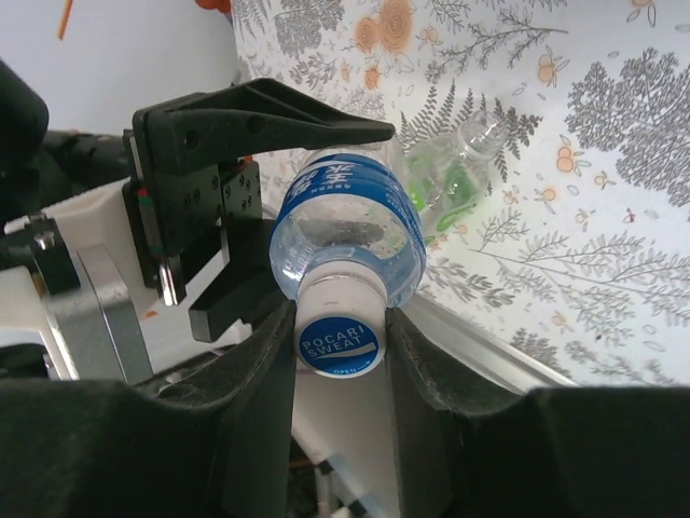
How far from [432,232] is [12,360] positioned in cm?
41.1

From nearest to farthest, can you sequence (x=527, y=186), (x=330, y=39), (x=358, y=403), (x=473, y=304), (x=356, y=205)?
(x=356, y=205), (x=527, y=186), (x=473, y=304), (x=330, y=39), (x=358, y=403)

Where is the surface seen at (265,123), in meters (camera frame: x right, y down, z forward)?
(-0.035, -0.058, 0.184)

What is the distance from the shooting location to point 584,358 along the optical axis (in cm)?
31.1

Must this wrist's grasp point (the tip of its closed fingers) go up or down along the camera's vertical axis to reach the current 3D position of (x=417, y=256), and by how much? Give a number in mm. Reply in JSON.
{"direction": "up", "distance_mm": 20}

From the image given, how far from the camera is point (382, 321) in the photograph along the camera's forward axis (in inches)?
5.11

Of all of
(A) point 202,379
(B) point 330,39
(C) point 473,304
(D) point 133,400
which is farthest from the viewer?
(B) point 330,39

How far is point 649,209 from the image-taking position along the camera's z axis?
0.247 m

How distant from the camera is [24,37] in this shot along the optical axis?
0.550 m

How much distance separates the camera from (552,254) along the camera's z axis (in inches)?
12.14

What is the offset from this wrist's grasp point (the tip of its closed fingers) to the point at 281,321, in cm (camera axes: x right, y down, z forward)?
(-1.7, -0.1, -2.7)

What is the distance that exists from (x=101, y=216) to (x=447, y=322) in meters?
0.344

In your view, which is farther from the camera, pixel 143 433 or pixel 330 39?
pixel 330 39

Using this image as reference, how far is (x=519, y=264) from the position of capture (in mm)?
336

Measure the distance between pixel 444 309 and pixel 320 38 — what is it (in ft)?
1.053

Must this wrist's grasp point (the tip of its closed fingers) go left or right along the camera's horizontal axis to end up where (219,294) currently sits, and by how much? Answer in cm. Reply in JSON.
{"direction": "left", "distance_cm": 5.9}

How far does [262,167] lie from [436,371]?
2.085 feet

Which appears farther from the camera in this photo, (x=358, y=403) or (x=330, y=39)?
(x=358, y=403)

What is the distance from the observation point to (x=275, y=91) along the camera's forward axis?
22.5 cm

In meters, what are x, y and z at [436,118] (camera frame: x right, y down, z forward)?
(0.076, -0.119, 0.361)

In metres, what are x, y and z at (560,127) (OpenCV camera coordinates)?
(0.140, -0.085, 0.276)

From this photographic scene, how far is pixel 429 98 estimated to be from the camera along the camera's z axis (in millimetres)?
360

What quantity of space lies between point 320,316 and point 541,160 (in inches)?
9.32

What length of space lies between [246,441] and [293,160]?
0.548 meters

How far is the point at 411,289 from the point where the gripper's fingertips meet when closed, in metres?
0.039

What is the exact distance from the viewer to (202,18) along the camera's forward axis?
664 mm

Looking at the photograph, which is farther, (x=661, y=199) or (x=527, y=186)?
(x=527, y=186)
